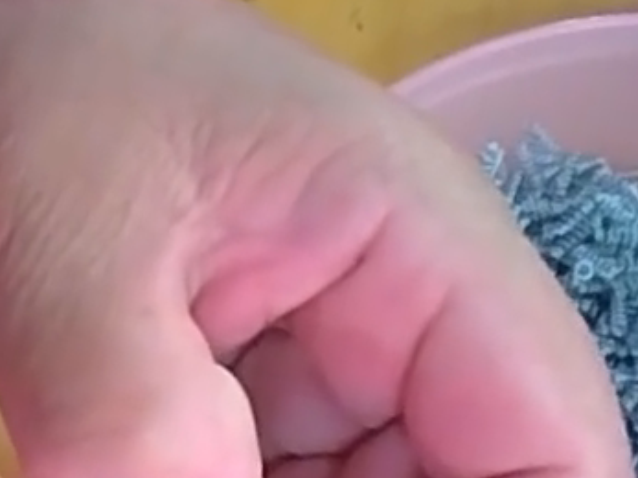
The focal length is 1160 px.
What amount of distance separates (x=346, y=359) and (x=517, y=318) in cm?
2.2

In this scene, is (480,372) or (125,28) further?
(125,28)

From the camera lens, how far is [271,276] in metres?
0.132

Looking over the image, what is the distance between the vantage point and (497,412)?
0.122 meters

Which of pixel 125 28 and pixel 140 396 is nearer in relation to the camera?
pixel 140 396

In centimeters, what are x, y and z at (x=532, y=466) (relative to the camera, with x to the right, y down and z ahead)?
(2.2, 2.4, 12.1)

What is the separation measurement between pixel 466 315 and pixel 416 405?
13 millimetres

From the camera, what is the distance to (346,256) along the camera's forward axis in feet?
0.425

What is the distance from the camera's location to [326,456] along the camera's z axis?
0.152 m

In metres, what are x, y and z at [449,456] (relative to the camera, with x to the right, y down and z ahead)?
(0.014, 0.024, 0.126)

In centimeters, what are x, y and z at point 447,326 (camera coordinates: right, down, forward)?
(1.4, 0.9, 12.4)

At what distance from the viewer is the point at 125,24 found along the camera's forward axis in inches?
5.65

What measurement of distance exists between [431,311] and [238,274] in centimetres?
2.3

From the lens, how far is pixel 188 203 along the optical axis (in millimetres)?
129

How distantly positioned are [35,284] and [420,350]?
0.042 metres

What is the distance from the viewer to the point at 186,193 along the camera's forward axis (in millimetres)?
130

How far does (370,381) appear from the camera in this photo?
0.440 feet

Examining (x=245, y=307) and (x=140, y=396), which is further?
(x=245, y=307)

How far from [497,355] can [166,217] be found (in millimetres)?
39

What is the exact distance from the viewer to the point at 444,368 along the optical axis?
0.411ft
